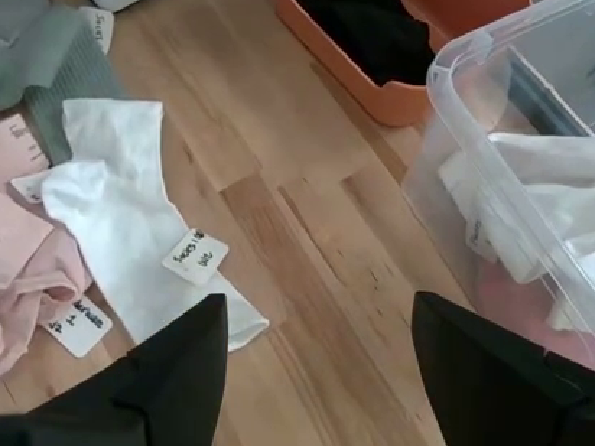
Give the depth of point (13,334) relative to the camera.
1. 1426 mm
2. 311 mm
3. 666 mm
2
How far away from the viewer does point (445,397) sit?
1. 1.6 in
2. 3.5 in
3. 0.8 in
2
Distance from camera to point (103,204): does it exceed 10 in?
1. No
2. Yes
2
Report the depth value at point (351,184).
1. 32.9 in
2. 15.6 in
2
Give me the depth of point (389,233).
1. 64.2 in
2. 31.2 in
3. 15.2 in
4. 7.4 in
3
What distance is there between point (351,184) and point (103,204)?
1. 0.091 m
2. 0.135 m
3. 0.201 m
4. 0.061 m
3
